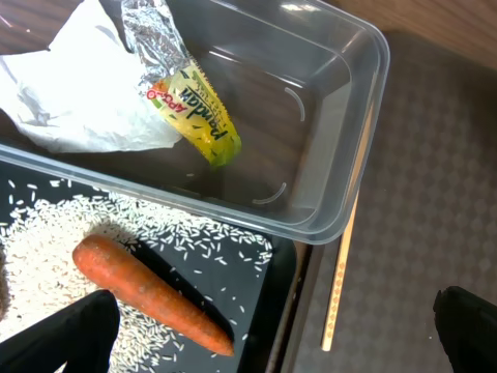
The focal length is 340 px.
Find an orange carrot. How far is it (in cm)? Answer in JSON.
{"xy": [115, 270], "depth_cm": 22.1}
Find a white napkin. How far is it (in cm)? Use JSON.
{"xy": [62, 88], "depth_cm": 23.2}
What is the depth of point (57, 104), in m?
0.230
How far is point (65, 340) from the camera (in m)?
0.073
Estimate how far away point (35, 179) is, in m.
0.237
